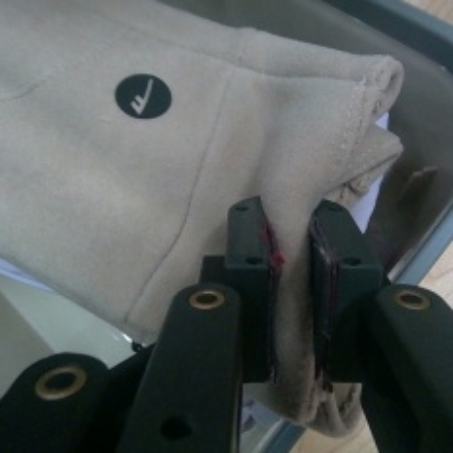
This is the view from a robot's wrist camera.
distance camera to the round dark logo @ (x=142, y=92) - 13.2 centimetres
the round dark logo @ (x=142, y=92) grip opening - 1.8 centimetres
